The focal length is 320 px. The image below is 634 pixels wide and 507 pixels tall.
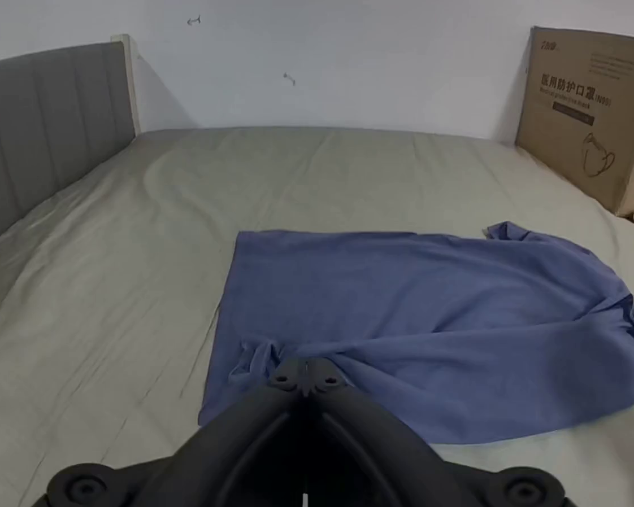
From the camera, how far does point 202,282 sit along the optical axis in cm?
40.1

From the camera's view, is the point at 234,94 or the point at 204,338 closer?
the point at 204,338

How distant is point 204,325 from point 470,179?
2.264 ft

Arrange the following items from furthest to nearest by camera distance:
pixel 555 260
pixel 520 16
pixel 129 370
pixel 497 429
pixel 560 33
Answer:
pixel 520 16 → pixel 560 33 → pixel 555 260 → pixel 129 370 → pixel 497 429

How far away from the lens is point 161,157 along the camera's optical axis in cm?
78.2

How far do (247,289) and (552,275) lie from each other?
44.3 cm

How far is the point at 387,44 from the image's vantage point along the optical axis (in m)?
0.93

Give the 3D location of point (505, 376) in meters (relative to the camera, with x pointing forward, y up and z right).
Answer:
(0.289, -0.134, 0.198)

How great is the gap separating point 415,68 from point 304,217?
82.2 centimetres

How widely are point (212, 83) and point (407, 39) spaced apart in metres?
0.71

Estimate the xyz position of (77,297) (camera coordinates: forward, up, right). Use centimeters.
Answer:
(35.3, -6.7, -32.1)

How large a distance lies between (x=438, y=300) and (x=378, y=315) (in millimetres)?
85

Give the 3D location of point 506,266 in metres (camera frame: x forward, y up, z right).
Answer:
(0.427, -0.024, 0.281)

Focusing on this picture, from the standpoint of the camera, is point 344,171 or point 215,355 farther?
point 344,171

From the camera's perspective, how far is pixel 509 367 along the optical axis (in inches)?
11.70

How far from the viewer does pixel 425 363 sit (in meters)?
0.30

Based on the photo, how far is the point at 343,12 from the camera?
2.826 ft

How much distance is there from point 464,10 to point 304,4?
575mm

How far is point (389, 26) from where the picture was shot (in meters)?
0.89

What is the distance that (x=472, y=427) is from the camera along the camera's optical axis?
0.24 m

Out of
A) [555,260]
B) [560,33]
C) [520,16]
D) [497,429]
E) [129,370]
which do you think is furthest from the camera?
[520,16]

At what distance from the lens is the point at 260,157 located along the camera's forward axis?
78.4cm

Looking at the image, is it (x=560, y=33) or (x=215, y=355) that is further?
(x=560, y=33)
